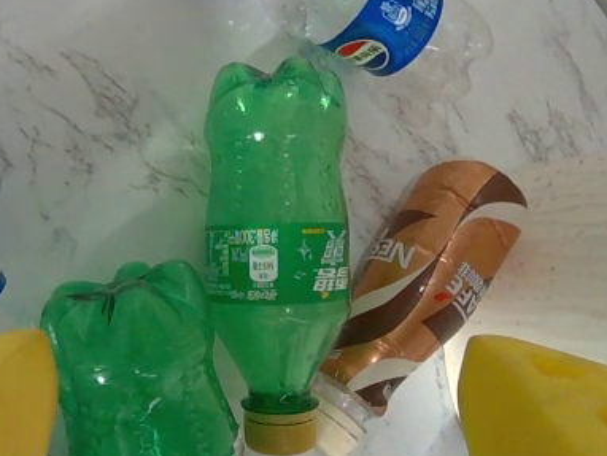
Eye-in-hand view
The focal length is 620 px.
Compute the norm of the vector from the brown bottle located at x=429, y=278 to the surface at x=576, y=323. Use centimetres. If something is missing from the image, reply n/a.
7.6
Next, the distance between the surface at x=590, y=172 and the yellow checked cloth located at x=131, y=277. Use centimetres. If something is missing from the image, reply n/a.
n/a
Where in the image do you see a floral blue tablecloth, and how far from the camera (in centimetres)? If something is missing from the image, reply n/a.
n/a
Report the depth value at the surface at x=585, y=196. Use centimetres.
34.6
